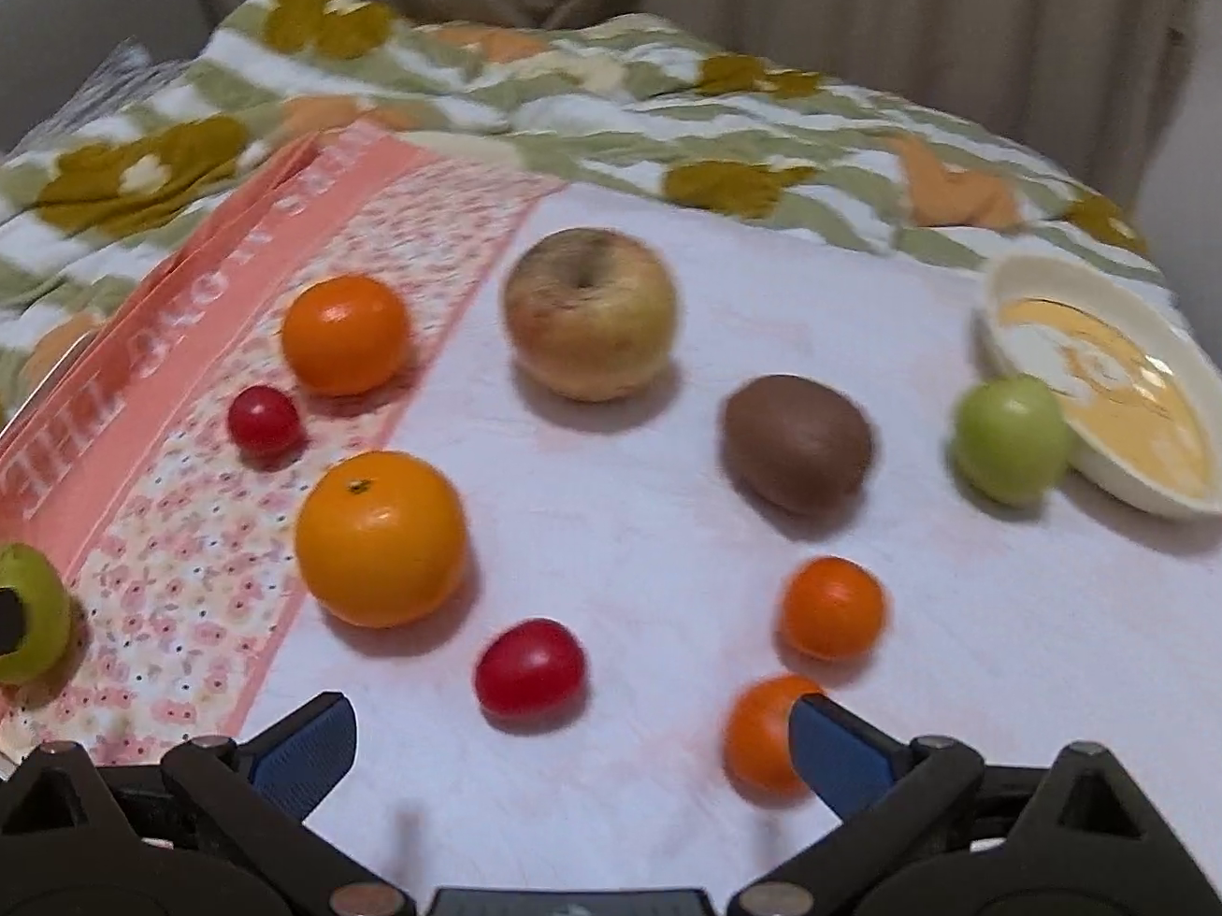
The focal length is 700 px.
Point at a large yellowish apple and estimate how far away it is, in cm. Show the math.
Position in the image: (587, 303)
Opposite edges: (504, 314), (677, 314)
Span in the image = 677 - 504 = 173 px
True span ≈ 6.7 cm
Depth = focal length · true span / span in the image = 700 · 6.7 / 173 = 27.1 cm
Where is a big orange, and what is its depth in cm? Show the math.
Position in the image: (380, 531)
Opposite edges: (364, 454), (398, 624)
Span in the image = √((398 - 364)² + (624 - 454)²) = 173 px
True span ≈ 5.5 cm
Depth = focal length · true span / span in the image = 700 · 5.5 / 173 = 22.3 cm
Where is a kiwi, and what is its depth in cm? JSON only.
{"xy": [795, 438], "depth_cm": 23.9}
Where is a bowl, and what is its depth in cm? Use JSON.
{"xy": [1044, 278], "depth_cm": 33.6}
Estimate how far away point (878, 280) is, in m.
0.35
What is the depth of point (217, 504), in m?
0.27
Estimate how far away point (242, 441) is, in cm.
26.5
